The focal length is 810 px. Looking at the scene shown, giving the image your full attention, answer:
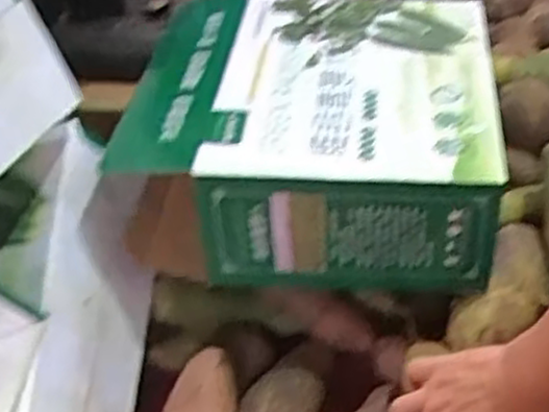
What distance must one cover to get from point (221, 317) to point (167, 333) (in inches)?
2.31

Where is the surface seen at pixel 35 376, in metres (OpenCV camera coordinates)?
(-0.198, 0.142, 0.689)

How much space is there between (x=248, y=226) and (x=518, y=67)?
45.9 cm

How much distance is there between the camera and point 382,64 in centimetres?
85.0

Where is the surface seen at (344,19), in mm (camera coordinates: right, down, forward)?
(80, -212, 924)

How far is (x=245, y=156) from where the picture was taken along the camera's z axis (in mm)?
711

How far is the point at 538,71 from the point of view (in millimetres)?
1000

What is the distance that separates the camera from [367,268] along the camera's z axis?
0.75 metres

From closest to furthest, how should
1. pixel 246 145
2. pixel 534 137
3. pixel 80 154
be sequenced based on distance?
1. pixel 246 145
2. pixel 80 154
3. pixel 534 137

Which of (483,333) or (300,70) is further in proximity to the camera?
(300,70)

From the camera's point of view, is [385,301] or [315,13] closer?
[385,301]

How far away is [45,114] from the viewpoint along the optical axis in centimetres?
72.8

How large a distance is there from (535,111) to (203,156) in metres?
0.44

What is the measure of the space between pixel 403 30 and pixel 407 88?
13.0 cm

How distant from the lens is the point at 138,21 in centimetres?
114.2

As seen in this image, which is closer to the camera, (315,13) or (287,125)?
(287,125)

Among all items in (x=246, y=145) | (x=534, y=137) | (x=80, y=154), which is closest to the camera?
(x=246, y=145)

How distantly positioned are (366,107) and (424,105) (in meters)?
0.06

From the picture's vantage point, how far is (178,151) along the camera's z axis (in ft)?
2.57

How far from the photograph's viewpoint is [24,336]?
677 millimetres

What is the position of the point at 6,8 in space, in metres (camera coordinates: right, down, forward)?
(-0.218, -0.161, 0.694)

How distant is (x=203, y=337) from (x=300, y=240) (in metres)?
0.22

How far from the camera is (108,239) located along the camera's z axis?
2.567ft
